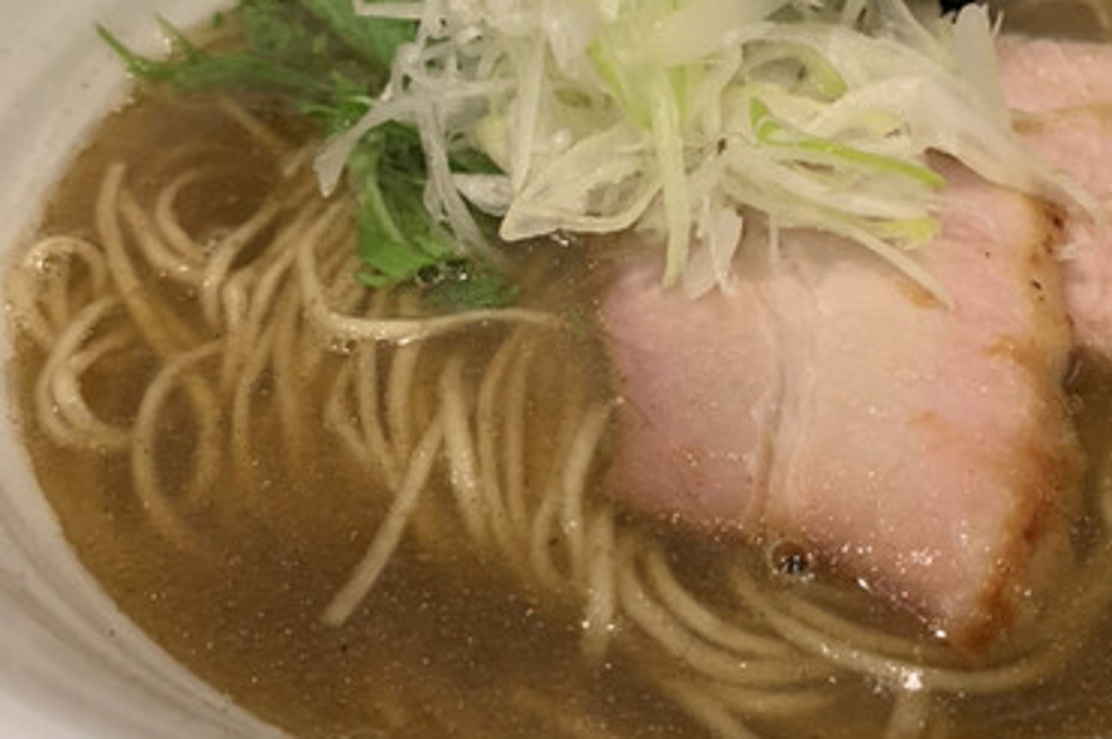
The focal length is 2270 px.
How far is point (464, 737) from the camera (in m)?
0.286
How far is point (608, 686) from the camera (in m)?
0.293
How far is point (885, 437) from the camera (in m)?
0.311
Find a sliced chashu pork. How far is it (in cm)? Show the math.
Position in the image: (864, 407)
Edges: (617, 371), (1074, 437)
Size in pixels = √((1074 − 617)² + (437 − 371)²) = 462 px
Actual size ≈ 6.4 cm
Distance = focal length × actual size / size in pixels = 2270 × 6.4 / 462 = 31.4 cm
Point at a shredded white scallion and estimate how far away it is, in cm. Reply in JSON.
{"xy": [671, 49], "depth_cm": 33.0}
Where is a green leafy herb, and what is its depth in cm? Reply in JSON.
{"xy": [335, 94], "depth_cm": 36.4}
